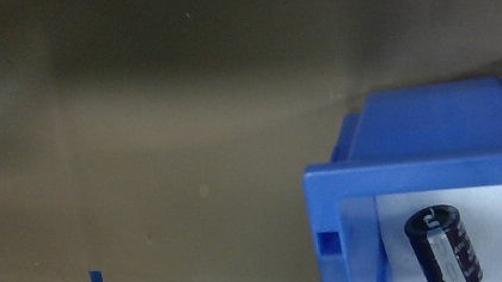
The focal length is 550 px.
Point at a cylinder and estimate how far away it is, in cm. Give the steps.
Position in the image: (436, 233)
Endpoints: (418, 261), (469, 241)
Span in the image = sqrt((469 - 418)^2 + (261 - 241)^2) = 55 px
Actual span ≈ 2.8 cm
Depth = focal length * actual span / span in the image = 550 * 2.8 / 55 = 28.0 cm
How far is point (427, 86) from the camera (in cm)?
31.1
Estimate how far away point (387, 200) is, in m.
0.316
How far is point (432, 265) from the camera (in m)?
0.290
